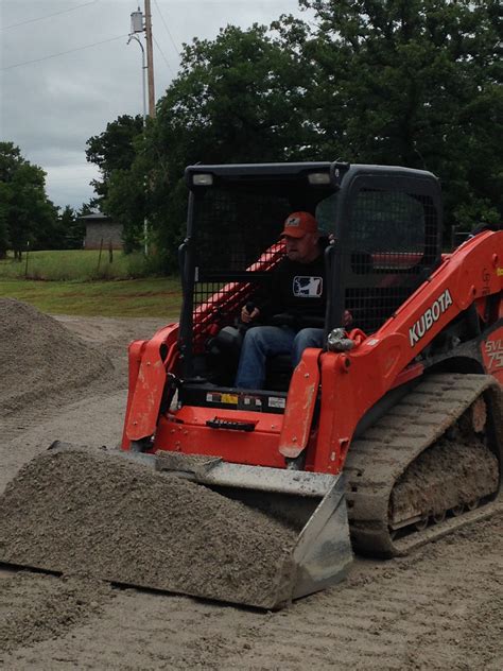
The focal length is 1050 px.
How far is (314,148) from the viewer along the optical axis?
79.5ft

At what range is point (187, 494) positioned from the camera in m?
5.21

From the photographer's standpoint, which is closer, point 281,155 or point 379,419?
point 379,419

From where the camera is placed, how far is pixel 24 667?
4062 millimetres

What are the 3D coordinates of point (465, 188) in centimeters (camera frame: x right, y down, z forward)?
(431, -296, 2117)

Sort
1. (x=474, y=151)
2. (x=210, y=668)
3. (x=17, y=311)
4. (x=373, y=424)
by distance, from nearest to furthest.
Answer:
(x=210, y=668) < (x=373, y=424) < (x=17, y=311) < (x=474, y=151)

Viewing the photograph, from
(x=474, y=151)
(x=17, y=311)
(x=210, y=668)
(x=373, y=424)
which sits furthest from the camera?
(x=474, y=151)

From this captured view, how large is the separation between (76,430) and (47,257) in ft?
127

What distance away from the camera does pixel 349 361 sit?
220 inches

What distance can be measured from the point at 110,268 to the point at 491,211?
45.6ft

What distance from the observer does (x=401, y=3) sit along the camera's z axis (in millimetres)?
23625

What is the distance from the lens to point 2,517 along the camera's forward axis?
220 inches

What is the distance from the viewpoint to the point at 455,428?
660 cm

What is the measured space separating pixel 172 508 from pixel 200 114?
808 inches

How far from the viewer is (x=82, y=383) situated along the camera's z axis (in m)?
12.2

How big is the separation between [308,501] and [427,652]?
1204 millimetres

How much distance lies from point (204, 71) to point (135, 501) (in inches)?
817

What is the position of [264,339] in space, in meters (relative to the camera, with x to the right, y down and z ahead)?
(0.08, 0.02, 6.29)

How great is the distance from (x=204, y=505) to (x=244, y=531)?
0.27 metres

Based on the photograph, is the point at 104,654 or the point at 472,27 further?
the point at 472,27

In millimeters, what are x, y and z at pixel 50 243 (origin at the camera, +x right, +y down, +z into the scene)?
(-14933, -6816, 78000)

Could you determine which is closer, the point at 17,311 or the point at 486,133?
the point at 17,311

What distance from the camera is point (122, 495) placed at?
17.4ft
